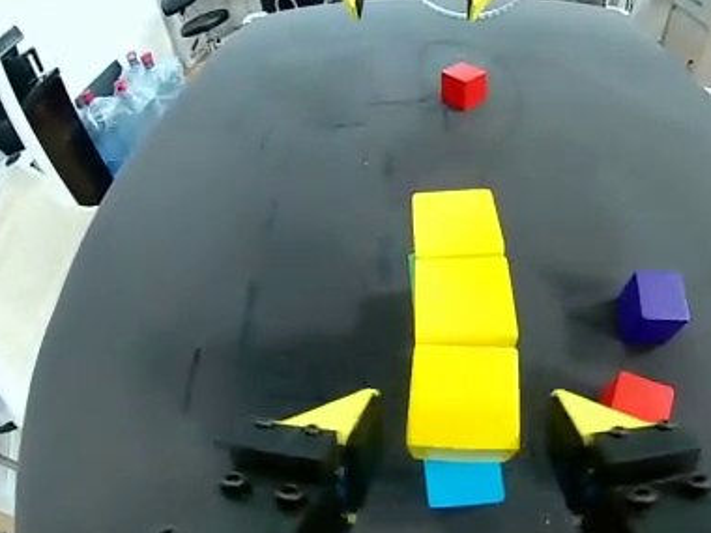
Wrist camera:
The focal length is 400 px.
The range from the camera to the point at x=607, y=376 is 17cm.
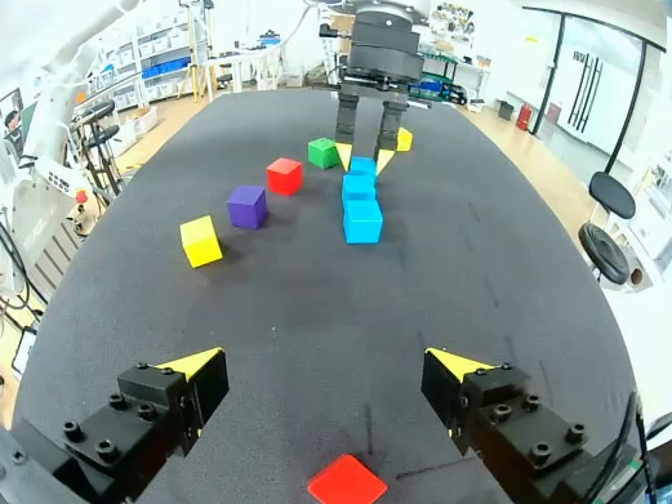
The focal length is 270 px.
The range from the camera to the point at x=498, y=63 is 334cm.
